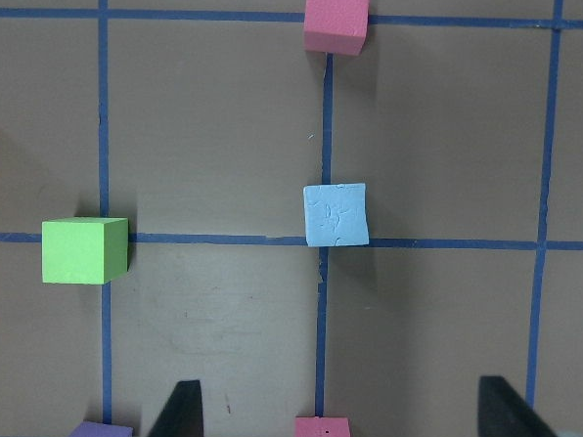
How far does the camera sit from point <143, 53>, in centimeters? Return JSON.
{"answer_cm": 49.1}
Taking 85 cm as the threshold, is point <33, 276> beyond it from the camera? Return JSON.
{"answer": false}
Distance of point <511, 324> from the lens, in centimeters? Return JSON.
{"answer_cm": 50.2}
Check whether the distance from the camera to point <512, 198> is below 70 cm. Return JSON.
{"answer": true}
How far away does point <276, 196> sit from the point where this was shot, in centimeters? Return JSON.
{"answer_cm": 49.8}
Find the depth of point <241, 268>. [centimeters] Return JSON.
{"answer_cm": 50.4}
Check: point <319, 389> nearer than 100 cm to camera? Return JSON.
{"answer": true}
